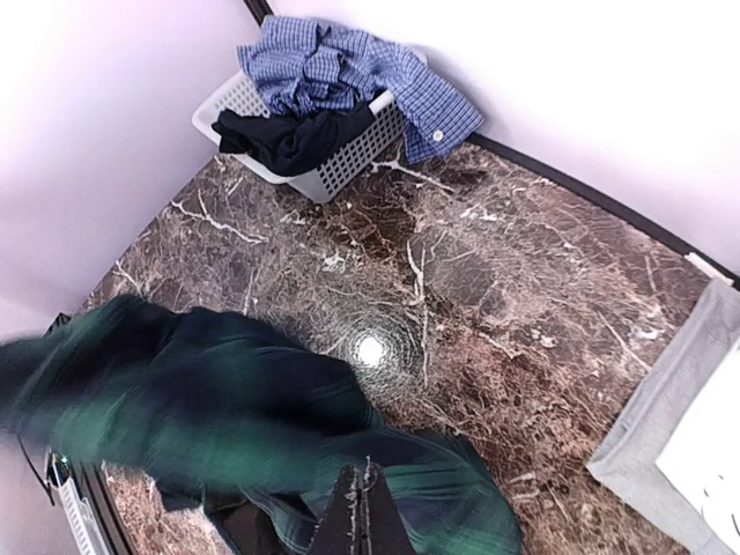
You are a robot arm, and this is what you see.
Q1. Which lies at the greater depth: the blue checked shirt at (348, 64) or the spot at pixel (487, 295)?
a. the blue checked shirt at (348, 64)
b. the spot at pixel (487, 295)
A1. a

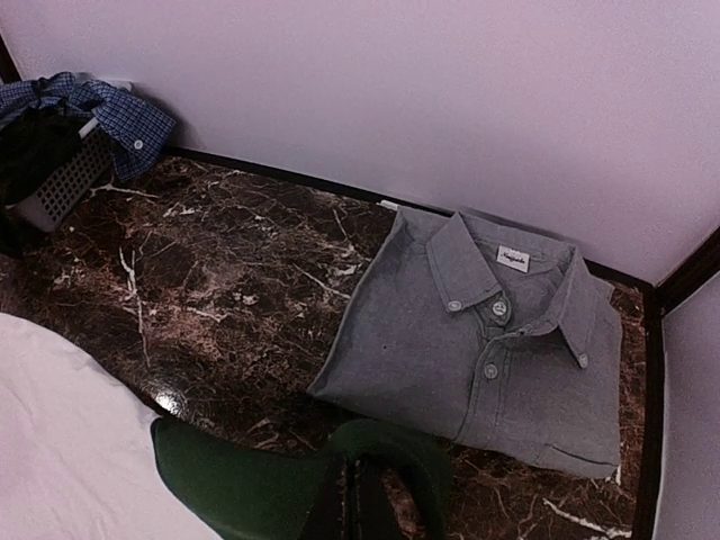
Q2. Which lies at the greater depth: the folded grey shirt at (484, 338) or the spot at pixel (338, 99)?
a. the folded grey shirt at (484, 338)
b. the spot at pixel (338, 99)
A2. b

